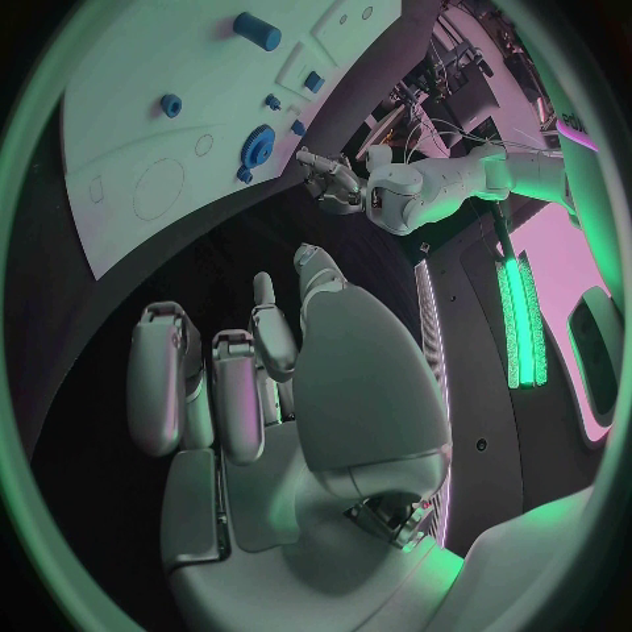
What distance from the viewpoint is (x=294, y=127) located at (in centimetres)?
24.8

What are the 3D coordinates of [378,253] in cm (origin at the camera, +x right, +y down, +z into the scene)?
(70.8, -52.8, 175.8)

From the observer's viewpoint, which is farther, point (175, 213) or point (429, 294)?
point (429, 294)

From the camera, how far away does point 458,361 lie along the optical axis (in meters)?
1.297

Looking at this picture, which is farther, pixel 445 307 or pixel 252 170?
pixel 445 307

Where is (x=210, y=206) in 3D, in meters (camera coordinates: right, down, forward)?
(-0.174, -0.151, 0.255)

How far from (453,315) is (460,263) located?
72.8 cm

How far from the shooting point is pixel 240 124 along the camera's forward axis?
6.31 inches

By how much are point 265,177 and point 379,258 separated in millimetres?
1643

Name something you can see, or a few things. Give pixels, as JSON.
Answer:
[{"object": "task board", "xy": [146, 119]}]

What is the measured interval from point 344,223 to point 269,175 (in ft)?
4.273

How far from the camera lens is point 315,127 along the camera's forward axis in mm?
324

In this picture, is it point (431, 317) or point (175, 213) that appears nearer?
point (175, 213)

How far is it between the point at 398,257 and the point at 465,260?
0.959 metres

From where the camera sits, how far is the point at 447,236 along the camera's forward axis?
6.950ft

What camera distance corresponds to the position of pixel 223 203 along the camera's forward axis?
0.285m

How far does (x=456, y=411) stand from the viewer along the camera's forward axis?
110.0 cm

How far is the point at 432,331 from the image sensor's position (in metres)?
1.687
